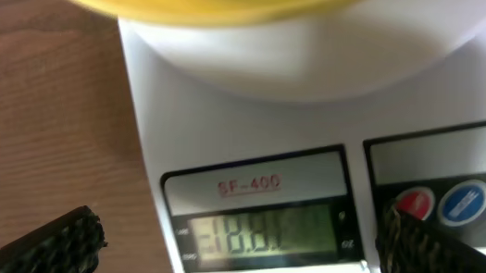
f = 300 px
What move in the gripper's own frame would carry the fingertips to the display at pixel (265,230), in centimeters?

1.0 cm to the right; 1.0 cm down; 0.8 cm forward

